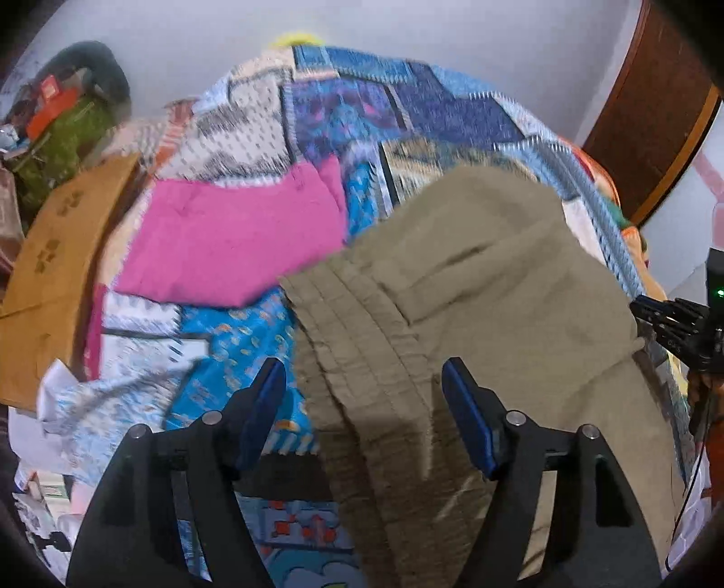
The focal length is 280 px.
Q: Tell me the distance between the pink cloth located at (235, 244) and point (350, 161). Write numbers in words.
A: Fifteen centimetres
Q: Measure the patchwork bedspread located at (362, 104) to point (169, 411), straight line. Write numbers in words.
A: Forty-nine centimetres
